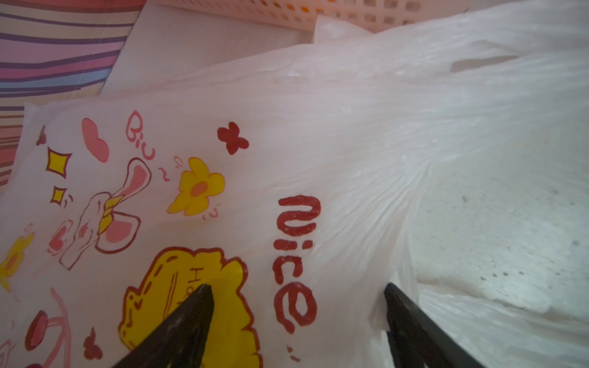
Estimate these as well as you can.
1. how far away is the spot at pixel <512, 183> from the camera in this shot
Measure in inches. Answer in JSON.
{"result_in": 4.6}
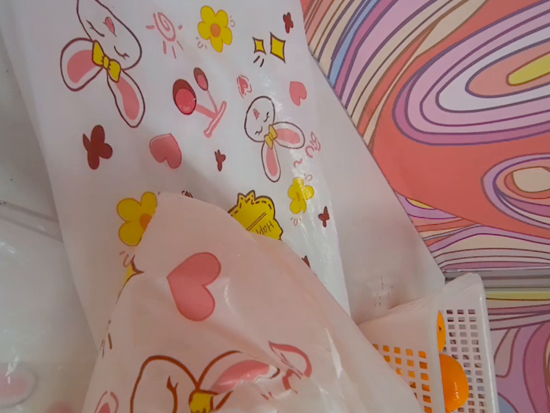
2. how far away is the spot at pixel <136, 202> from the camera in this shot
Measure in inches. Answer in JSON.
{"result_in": 9.8}
